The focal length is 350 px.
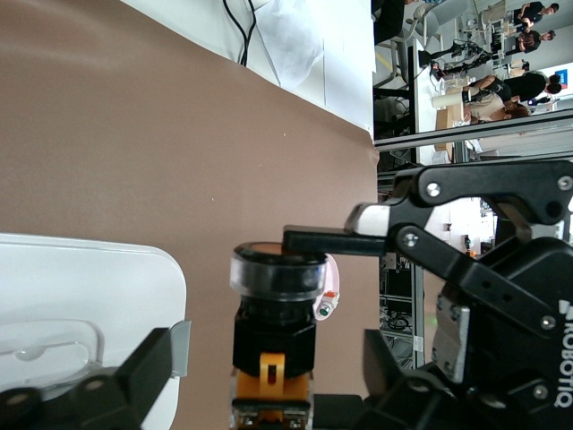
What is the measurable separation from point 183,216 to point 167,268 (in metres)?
0.21

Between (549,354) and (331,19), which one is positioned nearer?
(549,354)

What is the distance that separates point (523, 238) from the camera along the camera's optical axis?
136 mm

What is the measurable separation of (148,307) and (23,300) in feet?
0.38

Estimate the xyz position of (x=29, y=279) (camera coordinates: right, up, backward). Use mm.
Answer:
(-219, -51, -290)

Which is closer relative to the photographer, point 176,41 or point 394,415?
point 394,415

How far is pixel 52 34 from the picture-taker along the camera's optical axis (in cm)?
43.9

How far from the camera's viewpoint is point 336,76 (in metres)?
1.10

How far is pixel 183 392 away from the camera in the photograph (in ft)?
1.93

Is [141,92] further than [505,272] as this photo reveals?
Yes

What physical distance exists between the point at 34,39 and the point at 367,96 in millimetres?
1100

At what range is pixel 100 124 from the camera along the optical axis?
19.15 inches

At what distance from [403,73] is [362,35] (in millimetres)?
856

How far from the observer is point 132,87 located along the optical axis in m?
0.53

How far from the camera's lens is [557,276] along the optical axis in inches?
4.76

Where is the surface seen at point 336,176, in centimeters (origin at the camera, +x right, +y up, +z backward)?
(14.2, 12.7, -105.5)

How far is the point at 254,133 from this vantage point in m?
0.76
